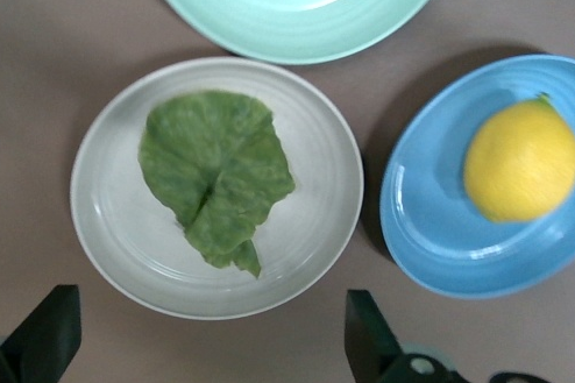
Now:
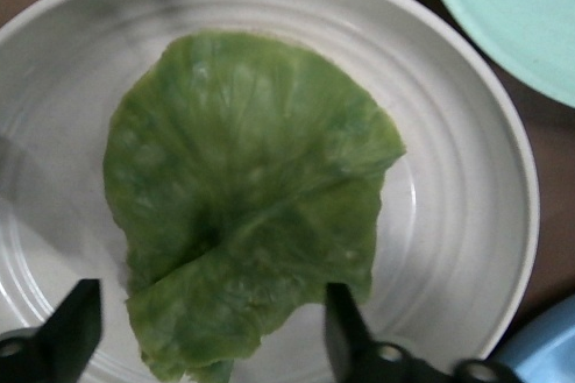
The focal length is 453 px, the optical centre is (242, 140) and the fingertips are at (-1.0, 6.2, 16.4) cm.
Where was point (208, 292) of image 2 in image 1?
[215, 214]
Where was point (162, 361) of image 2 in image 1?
[213, 256]
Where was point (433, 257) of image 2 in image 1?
[321, 150]
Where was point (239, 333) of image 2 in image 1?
[241, 228]
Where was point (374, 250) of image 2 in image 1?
[286, 161]
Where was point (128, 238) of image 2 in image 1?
[172, 209]
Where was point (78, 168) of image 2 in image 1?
[135, 188]
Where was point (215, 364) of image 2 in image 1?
[242, 248]
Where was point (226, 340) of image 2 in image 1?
[236, 233]
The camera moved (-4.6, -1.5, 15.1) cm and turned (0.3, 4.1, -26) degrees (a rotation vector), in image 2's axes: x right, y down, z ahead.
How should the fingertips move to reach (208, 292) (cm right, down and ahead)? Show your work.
Same point in image 1: (215, 214)
Lens distortion: small
Without the rotation = (215, 214) rotated by (-0.3, -4.1, 26) degrees = (153, 190)
Disparity in y = 190 - 292 = -102 px
Pixels from centre = 190 - 140 = 50 px
Depth = (focal length * move down - pixels from centre * move ahead) / disparity = (453 * (-1.5) - 50 * 15.1) / (-102) = (-679.5 - 755) / (-102) = -1434.5 / (-102) = 14.1 cm
Right of the camera = (x - centre x) * depth / focal length = (208 - 242) * 14.1 / 453 = -1.1 cm
Down from the camera = (y - centre y) * depth / focal length = (292 - 140) * 14.1 / 453 = 4.7 cm
From the fingertips = (right, down, depth) - fingertips = (-1.1, 4.7, 14.1) - (-1.0, 6.2, 16.4) = (-0.1, -1.5, -2.3) cm
Is that point where the fingertips would close? maybe
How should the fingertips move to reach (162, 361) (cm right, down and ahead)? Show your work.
Same point in image 1: (213, 256)
Lens distortion: small
Without the rotation = (213, 256) rotated by (-0.3, -4.1, 26) degrees = (132, 228)
Disparity in y = 228 - 361 = -133 px
Pixels from centre = 228 - 140 = 88 px
Depth = (focal length * move down - pixels from centre * move ahead) / disparity = (453 * (-1.5) - 88 * 15.1) / (-133) = (-679.5 - 1328.8) / (-133) = -2008.3 / (-133) = 15.1 cm
Right of the camera = (x - centre x) * depth / focal length = (162 - 242) * 15.1 / 453 = -2.7 cm
Down from the camera = (y - centre y) * depth / focal length = (361 - 140) * 15.1 / 453 = 7.4 cm
From the fingertips = (right, down, depth) - fingertips = (-2.7, 7.4, 15.1) - (-1.0, 6.2, 16.4) = (-1.7, 1.2, -1.3) cm
Is that point where the fingertips would close? maybe
